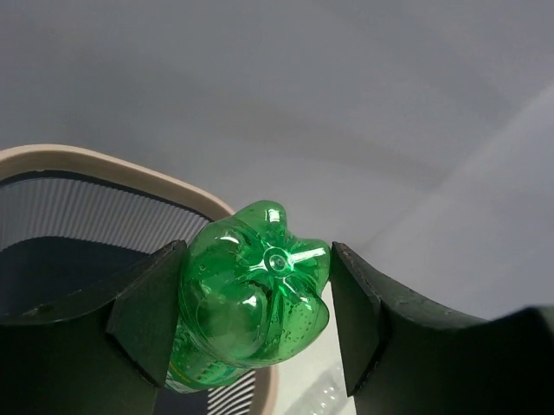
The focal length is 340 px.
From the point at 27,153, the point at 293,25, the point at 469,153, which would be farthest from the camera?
the point at 469,153

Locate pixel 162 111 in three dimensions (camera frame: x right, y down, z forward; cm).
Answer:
(-12.9, -11.8, 40.5)

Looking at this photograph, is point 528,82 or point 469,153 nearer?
point 528,82

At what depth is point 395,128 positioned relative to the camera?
23.74 inches

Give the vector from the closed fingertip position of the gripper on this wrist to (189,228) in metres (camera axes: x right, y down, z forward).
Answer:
(-0.088, 0.004, 0.240)

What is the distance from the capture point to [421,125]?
628 millimetres

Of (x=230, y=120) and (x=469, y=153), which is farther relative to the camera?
(x=469, y=153)

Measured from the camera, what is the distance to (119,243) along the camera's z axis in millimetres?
394

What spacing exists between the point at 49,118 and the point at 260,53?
243mm

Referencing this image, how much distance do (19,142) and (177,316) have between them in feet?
1.147

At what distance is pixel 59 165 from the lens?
30.2cm

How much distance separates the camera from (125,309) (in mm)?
89

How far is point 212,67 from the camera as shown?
38.7 cm

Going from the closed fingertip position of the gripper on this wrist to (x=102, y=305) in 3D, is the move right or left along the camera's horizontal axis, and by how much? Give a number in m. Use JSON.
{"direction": "left", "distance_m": 0.034}

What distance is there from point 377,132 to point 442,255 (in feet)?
1.369

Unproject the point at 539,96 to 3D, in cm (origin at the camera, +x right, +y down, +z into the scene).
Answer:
(49.1, -20.9, 61.3)

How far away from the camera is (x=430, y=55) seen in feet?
1.625

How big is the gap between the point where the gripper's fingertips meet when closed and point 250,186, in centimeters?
43.5

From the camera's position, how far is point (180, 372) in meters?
0.145

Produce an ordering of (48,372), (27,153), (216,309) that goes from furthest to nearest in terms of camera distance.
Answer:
1. (27,153)
2. (216,309)
3. (48,372)

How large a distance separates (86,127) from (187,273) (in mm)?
331

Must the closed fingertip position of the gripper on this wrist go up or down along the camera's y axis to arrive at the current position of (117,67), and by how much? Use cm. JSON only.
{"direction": "up", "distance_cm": 16.4}

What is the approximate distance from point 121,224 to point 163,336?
0.287 metres

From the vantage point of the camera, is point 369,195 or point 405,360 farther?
point 369,195

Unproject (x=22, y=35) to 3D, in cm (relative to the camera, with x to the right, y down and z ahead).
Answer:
(-21.8, -15.4, 29.6)

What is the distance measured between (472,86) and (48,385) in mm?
701

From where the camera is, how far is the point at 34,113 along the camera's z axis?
34.9 centimetres
